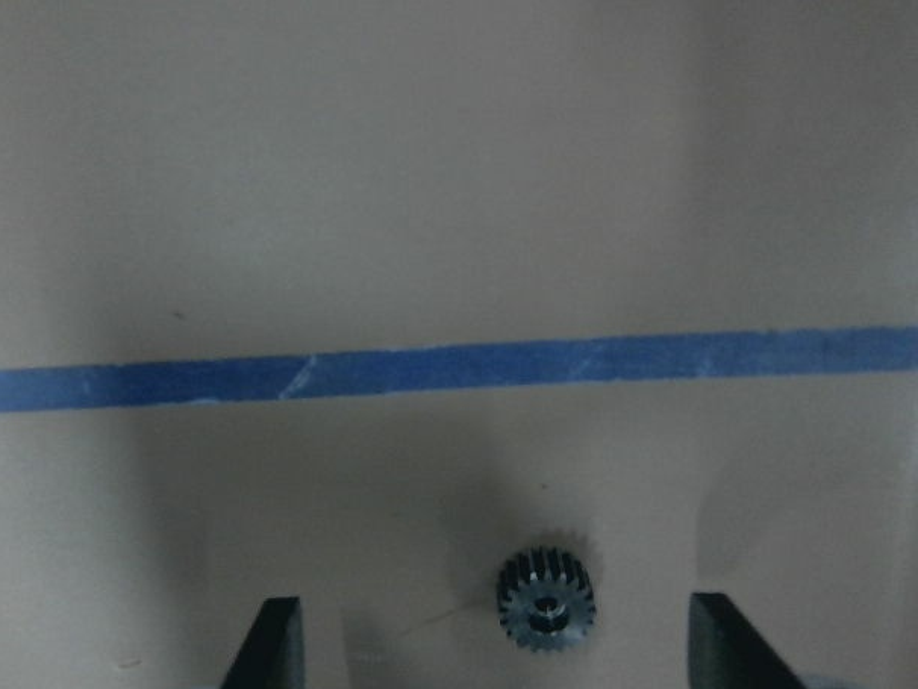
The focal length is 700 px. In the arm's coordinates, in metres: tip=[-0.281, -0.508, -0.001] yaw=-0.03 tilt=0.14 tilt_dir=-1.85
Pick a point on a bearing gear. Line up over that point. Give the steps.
Bearing gear: at (546, 597)
Going straight down, the gripper lands at: (491, 612)
Offset right in the image: about 0.013 m
Offset up in the image: about 0.004 m
Image right, in the arm's axes = (cos(yaw), sin(yaw)) = (cos(-0.03), sin(-0.03)) = (1.000, -0.030)
Image up, in the arm's axes = (-sin(yaw), cos(yaw)) = (0.030, 1.000)
Move = offset right * image right + offset up * image up = 0.013 * (1.000, -0.030) + 0.004 * (0.030, 1.000) = (0.013, 0.004) m
Goal = tip + move = (-0.281, -0.508) + (0.013, 0.004) = (-0.268, -0.504) m
Length of the move = sqrt(0.013^2 + 0.004^2) = 0.014 m
Already lined up (within 0.02 m)? 0.014 < 0.02, so yes
